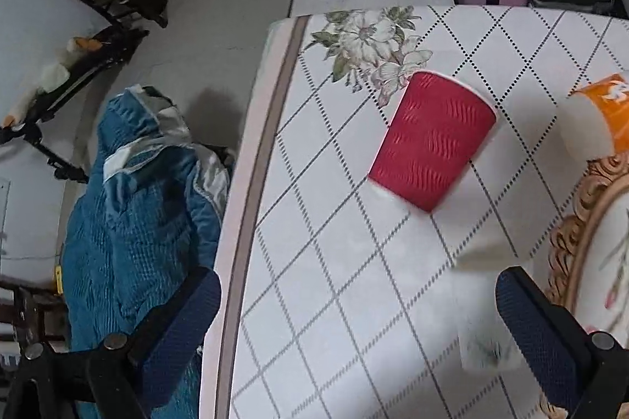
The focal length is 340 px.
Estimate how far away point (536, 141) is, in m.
0.30
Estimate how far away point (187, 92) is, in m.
1.44
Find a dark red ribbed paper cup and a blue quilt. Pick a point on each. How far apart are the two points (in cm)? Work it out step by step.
Dark red ribbed paper cup: at (440, 125), depth ≈ 26.1 cm
Blue quilt: at (144, 222), depth ≈ 65.2 cm
Offset across the image ≈ 56.8 cm
Depth offset = 65.2 - 26.1 = 39.1 cm
Distance = √(offset across the image² + depth offset²) = √(56.8² + 39.1²) = 69.0 cm
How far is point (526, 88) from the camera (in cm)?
31.6
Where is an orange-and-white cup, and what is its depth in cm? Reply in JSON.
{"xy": [608, 117], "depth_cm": 22.2}
